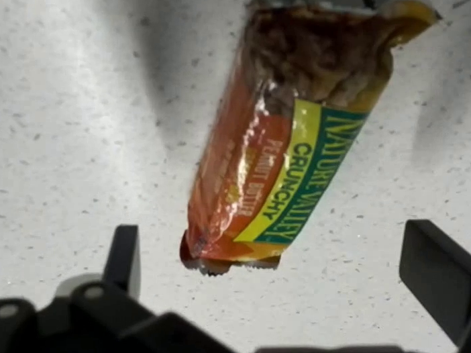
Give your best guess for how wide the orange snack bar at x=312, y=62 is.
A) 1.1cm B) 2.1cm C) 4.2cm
C)
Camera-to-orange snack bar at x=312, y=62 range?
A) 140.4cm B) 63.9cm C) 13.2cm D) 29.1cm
C)
